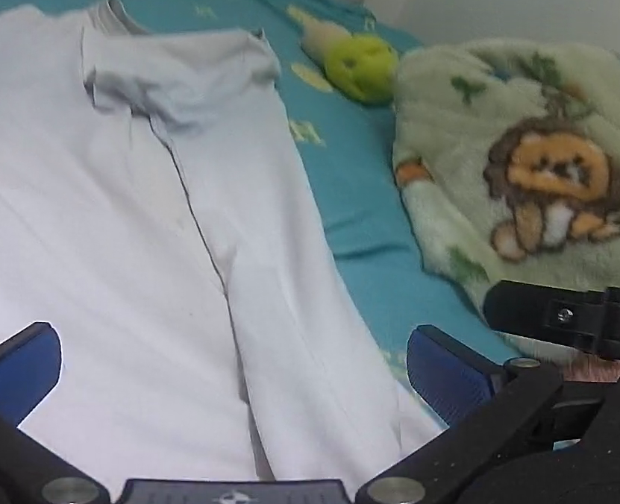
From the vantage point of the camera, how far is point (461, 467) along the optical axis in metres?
0.071

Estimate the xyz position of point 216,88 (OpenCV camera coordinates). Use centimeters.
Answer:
(-9.7, -17.3, 57.0)

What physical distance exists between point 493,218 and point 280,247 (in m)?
0.259

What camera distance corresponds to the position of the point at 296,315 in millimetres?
372

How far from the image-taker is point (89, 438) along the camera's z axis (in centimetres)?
25.2

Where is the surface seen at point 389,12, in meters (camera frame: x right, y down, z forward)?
(0.260, -0.724, 1.596)

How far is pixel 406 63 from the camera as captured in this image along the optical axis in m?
0.691

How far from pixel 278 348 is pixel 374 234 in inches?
7.96

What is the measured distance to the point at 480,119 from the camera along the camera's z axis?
0.621 m

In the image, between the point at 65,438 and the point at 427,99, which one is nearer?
the point at 65,438

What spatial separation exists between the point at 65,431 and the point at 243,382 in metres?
0.108

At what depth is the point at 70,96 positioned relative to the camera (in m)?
0.471

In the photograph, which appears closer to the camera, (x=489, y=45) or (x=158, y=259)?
(x=158, y=259)

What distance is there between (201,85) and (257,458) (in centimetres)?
40.9

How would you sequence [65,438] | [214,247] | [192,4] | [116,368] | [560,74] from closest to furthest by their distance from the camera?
1. [65,438]
2. [116,368]
3. [214,247]
4. [560,74]
5. [192,4]

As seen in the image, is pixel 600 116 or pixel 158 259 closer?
pixel 158 259

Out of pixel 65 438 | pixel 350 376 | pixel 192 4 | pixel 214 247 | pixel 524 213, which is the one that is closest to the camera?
pixel 65 438

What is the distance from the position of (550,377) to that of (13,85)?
1.685ft

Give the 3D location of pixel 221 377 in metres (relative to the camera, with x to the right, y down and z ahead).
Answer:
(-0.050, 0.073, 0.316)

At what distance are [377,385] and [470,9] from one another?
1.316 m

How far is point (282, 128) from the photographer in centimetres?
56.3

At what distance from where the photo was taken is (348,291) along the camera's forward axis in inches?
17.05

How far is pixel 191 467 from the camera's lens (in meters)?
0.265
